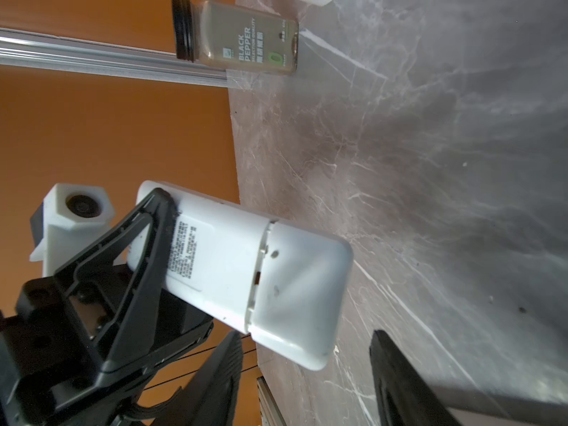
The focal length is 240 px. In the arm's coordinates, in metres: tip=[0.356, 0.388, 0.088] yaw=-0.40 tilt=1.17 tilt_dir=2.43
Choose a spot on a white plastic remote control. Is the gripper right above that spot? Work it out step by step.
White plastic remote control: at (230, 258)
Where the gripper would land: (320, 337)
Error right in the picture ≈ -0.035 m
Error up in the picture ≈ 0.024 m
Picture right, in the arm's axes = (cos(yaw), sin(yaw)) = (cos(-0.40), sin(-0.40)) = (0.921, -0.389)
Picture up, in the arm's axes = (-sin(yaw), cos(yaw)) = (0.389, 0.921)
Move = error right × picture right + error up × picture up = -0.035 × (0.921, -0.389) + 0.024 × (0.389, 0.921) = (-0.023, 0.036) m
Goal = tip + move = (0.356, 0.388) + (-0.023, 0.036) = (0.333, 0.424) m
Distance to move = √((-0.023)² + 0.036²) = 0.043 m
Lined up (within 0.02 m)? 0.043 ≥ 0.02, so no
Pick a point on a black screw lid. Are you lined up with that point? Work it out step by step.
Black screw lid: at (183, 30)
Where the gripper would land: (320, 337)
Error right in the picture ≈ -0.155 m
Error up in the picture ≈ 0.162 m
Picture right, in the arm's axes = (cos(yaw), sin(yaw)) = (cos(-0.40), sin(-0.40)) = (0.921, -0.389)
Picture up, in the arm's axes = (-sin(yaw), cos(yaw)) = (0.389, 0.921)
Move = error right × picture right + error up × picture up = -0.155 × (0.921, -0.389) + 0.162 × (0.389, 0.921) = (-0.080, 0.209) m
Goal = tip + move = (0.356, 0.388) + (-0.080, 0.209) = (0.276, 0.597) m
Distance to move = √((-0.080)² + 0.209²) = 0.224 m
Lined up (within 0.02 m)? 0.224 ≥ 0.02, so no
